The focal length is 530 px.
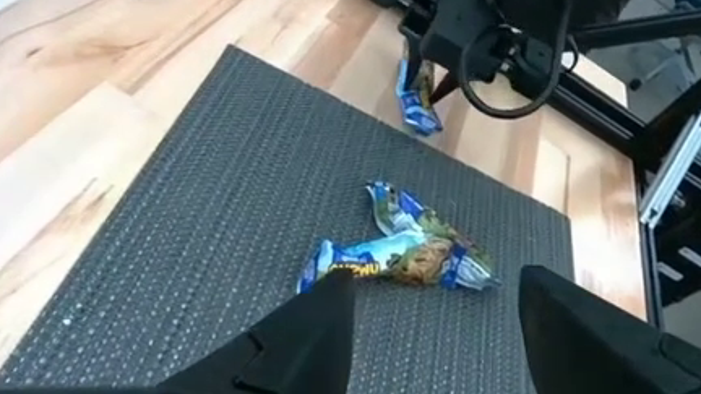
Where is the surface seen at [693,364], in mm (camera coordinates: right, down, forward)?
(43, 21, 62)

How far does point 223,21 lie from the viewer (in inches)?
18.37

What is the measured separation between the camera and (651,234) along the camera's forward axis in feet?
1.85

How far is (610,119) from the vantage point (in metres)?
0.64

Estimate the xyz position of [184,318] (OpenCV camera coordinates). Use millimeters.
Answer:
(-94, 69, 306)

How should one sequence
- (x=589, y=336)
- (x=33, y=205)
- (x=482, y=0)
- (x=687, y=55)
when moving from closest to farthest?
(x=589, y=336) < (x=33, y=205) < (x=482, y=0) < (x=687, y=55)

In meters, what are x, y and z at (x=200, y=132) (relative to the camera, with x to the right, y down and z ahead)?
(-0.107, -0.047, 0.388)

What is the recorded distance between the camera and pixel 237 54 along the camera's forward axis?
0.45 m

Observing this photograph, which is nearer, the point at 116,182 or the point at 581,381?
the point at 581,381

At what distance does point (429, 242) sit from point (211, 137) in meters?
0.17

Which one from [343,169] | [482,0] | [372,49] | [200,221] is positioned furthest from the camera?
[372,49]

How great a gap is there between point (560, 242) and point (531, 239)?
0.04 metres

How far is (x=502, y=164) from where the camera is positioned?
51.6cm

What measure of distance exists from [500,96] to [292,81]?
25.7 cm

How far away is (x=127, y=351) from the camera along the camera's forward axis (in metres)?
0.28

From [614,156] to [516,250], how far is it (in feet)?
0.88

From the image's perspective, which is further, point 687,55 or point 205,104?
point 687,55

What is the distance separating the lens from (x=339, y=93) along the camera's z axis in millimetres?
476

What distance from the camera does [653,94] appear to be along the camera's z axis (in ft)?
9.26

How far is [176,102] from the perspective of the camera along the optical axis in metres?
0.39

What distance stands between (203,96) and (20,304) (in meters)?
0.19

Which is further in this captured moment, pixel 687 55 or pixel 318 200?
pixel 687 55

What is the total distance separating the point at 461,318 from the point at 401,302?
0.167ft
